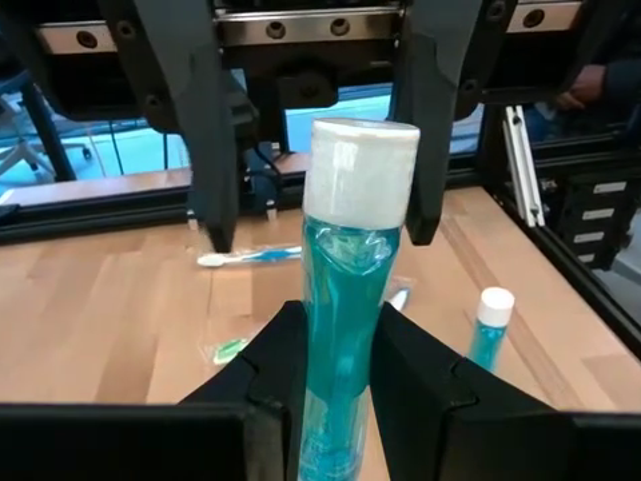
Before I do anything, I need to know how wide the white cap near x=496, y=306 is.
2.3 cm.

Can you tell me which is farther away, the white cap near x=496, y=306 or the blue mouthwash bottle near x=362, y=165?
The white cap.

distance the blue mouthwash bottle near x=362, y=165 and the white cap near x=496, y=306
26.8 cm.

